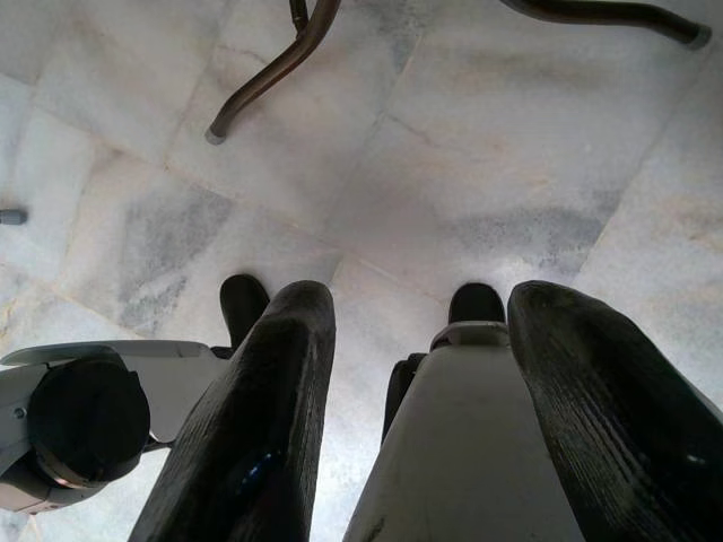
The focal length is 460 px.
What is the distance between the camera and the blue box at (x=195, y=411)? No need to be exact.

Can't see any blue box

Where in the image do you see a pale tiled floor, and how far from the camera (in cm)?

(x=475, y=146), 60cm

